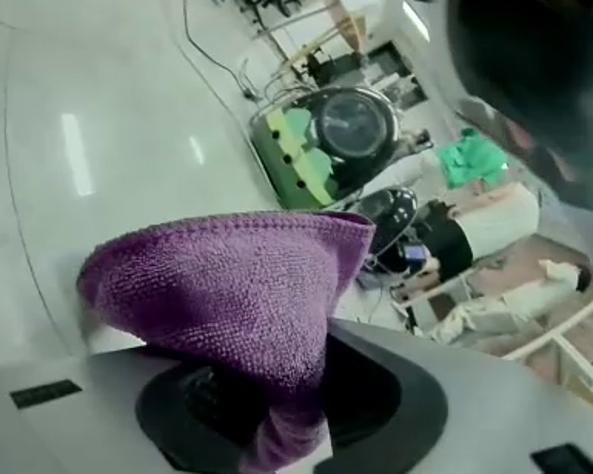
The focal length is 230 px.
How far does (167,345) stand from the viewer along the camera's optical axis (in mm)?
74

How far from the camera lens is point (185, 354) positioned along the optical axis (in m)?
0.072

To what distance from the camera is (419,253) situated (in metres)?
1.023

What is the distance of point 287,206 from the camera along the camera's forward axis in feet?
2.131

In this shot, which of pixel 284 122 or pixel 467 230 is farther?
pixel 467 230

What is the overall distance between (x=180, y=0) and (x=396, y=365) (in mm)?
1101

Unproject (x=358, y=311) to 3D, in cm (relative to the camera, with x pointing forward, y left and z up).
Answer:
(92.7, -24.7, -30.6)

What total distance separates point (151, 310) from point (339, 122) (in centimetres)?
59.8

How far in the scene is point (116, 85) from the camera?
10.22 inches

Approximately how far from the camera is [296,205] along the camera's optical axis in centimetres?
63.2

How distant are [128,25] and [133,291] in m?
0.581

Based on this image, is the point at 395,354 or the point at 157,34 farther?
the point at 157,34

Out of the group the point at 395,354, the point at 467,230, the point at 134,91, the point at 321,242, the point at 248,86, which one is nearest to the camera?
the point at 395,354

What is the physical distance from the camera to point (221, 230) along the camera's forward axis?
0.076 m

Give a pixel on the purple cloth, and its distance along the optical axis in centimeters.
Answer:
[231,276], 7.3 centimeters

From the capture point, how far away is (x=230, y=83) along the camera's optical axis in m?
0.681

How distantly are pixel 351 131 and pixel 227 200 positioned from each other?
14.32 inches

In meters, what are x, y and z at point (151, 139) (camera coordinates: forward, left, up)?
(0.308, 0.226, 0.145)
